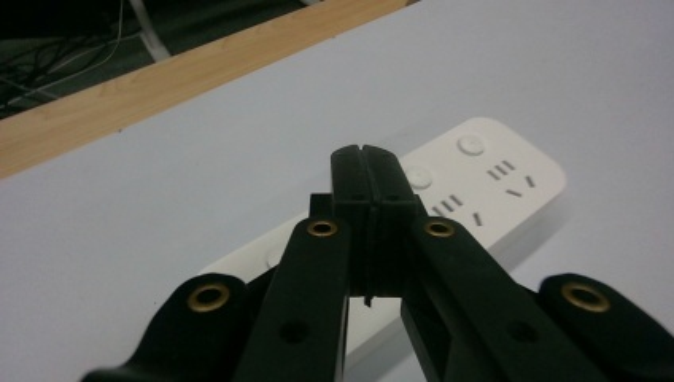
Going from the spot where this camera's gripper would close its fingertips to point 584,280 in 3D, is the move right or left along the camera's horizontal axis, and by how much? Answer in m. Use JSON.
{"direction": "right", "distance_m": 0.040}

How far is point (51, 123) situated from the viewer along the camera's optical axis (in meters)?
0.296

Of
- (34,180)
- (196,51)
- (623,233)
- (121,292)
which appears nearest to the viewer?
(121,292)

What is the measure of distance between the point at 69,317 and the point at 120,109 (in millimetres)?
192

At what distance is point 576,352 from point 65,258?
0.243 meters

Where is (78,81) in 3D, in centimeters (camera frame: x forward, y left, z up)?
(139.5, 105.5, 44.6)

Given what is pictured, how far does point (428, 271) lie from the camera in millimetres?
67

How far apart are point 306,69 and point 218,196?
14.7cm

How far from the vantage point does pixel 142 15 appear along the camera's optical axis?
141.5 cm

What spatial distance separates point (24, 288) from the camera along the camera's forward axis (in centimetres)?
18.7

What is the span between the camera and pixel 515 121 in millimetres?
264

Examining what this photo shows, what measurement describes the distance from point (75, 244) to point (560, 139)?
0.332 metres

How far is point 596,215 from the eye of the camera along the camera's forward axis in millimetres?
213

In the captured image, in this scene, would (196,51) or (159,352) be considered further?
(196,51)

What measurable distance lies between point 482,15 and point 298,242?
38.8 cm

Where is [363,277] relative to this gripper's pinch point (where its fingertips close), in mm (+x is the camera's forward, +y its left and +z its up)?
(-21, -2, -26)

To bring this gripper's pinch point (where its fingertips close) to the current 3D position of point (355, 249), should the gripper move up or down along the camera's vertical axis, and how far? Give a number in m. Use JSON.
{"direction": "down", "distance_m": 0.019}

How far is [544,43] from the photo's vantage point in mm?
329

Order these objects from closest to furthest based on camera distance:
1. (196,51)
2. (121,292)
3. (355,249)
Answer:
1. (355,249)
2. (121,292)
3. (196,51)

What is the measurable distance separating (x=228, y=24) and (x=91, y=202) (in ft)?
5.105

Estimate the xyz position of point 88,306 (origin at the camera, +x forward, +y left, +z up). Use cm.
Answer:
(18.1, 13.2, -6.1)

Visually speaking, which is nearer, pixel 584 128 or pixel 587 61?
pixel 584 128

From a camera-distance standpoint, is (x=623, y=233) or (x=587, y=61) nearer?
(x=623, y=233)

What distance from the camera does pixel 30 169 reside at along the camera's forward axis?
24.1 cm

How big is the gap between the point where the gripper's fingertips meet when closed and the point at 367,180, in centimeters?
1.8

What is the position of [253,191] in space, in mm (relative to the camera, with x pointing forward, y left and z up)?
(224, 54, 0)

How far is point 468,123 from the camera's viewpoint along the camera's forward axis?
21.8 cm
